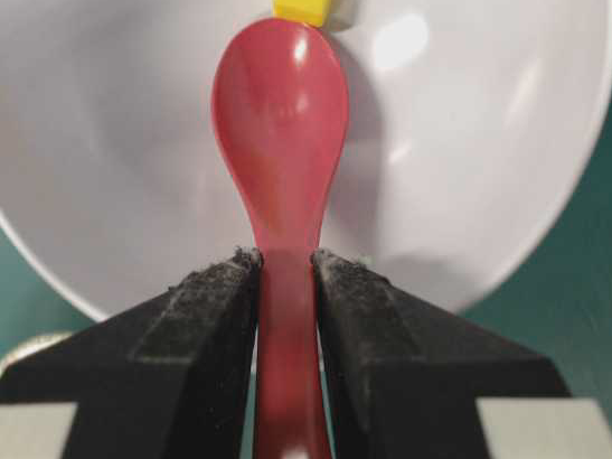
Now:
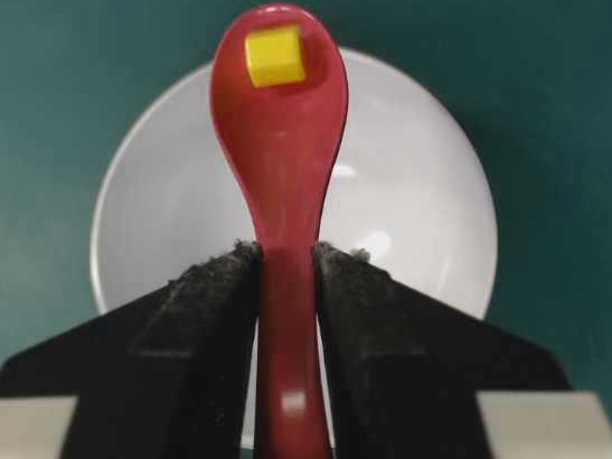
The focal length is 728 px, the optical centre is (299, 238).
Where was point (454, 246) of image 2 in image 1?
[556, 10]
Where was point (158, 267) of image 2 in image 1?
[78, 44]
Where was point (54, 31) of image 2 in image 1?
out of view
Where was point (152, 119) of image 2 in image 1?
out of view
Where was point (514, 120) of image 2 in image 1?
out of view
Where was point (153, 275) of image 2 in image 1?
[71, 59]
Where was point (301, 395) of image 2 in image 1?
moved
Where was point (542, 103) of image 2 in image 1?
out of view
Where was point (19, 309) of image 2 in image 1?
out of view
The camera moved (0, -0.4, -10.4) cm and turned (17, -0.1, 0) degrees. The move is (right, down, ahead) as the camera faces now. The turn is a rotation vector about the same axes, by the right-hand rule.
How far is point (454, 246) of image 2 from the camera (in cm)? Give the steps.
In image 1: (556, 10)
Lens distortion: small
With the camera's turn undone = (556, 10) rotated by (-17, 0.1, 0) degrees = (546, 233)
Parallax in x = 546 - 454 = 92 px
Pixels from centre = 546 - 299 = 247 px
Depth = (focal length · move right - pixels from centre · move ahead) / parallax = (728 · 0 - 247 · (-10.4)) / 92 = (0 - (-2568.8)) / 92 = 2568.8 / 92 = 27.9 cm
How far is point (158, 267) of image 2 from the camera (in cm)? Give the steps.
In image 1: (78, 44)
Lens distortion: small
With the camera's turn undone = (78, 44) rotated by (-17, 0.1, 0) degrees = (87, 264)
Parallax in x = 87 - 158 = -71 px
Pixels from centre = 87 - 299 = -212 px
Depth = (focal length · move right - pixels from centre · move ahead) / parallax = (728 · 0 - (-212) · (-10.4)) / (-71) = (0 - 2204.8) / (-71) = -2204.8 / (-71) = 31.1 cm
